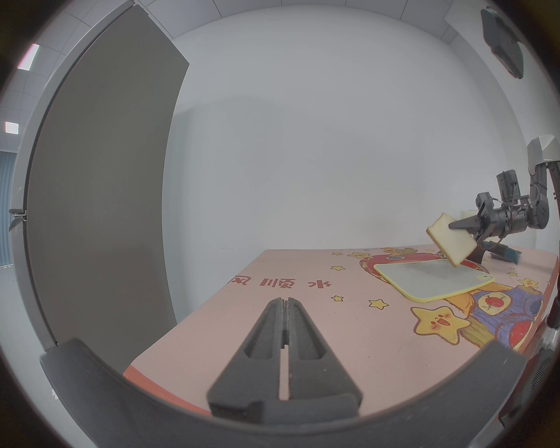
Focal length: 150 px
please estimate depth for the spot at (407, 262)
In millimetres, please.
Roughly 344 mm.
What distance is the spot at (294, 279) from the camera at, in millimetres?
The camera is 300 mm from the spot at (294, 279).
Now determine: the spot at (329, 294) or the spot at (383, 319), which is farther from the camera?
The spot at (329, 294) is farther.
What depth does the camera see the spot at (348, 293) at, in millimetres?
Depth: 231 mm.
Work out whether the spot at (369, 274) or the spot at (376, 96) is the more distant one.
The farther one is the spot at (376, 96).
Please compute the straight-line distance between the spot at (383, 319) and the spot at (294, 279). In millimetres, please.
I'd say 182 mm.
